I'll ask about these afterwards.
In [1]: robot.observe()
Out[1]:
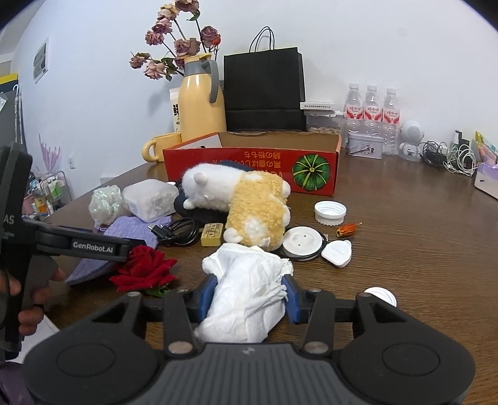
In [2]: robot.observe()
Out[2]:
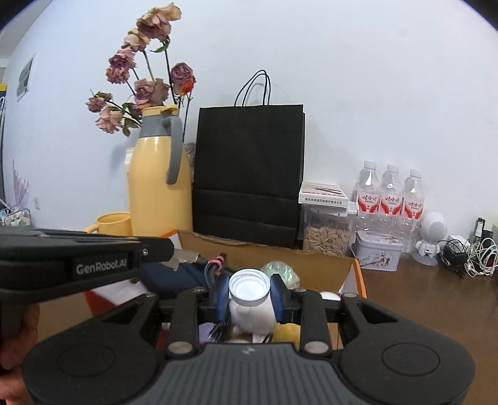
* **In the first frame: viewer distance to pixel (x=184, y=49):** 53 centimeters
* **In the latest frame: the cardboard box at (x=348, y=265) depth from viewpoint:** 34 centimeters
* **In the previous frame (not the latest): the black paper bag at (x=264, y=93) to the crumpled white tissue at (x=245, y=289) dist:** 68 centimeters
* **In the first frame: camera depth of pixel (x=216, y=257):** 15 centimeters
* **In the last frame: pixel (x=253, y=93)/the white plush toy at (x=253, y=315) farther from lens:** Pixel (x=253, y=93)
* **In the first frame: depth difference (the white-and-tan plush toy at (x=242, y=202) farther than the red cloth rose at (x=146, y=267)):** 3 centimeters
